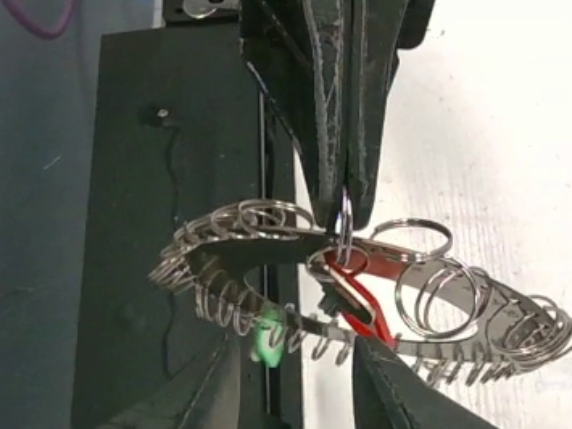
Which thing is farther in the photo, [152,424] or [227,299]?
[227,299]

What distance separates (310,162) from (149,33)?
1.381 ft

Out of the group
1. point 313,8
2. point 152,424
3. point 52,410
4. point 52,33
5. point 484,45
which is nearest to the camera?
point 152,424

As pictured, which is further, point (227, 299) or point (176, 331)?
point (176, 331)

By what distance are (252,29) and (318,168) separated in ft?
0.211

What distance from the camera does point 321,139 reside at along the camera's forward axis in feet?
0.509

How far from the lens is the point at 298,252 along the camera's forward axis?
159mm

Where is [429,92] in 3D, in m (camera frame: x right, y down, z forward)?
(0.110, -0.092, 0.489)

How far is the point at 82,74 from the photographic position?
0.539 m

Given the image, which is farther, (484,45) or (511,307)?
(484,45)

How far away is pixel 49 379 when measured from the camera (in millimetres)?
435

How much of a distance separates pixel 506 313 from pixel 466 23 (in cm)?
40.2

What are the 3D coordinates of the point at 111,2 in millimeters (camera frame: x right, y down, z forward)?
(-150, -182, 568)

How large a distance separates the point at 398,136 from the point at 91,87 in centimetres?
25.3

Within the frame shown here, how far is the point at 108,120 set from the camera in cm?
51.4

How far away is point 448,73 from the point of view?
0.494 meters

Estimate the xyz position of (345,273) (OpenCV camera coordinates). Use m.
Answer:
(0.015, 0.015, 0.158)

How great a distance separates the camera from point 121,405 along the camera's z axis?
419mm

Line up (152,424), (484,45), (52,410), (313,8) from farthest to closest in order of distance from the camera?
(484,45)
(52,410)
(313,8)
(152,424)

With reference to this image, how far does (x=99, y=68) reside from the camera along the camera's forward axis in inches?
21.11

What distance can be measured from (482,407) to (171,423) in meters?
0.344

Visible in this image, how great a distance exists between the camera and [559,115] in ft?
1.532

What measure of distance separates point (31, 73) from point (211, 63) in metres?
0.156
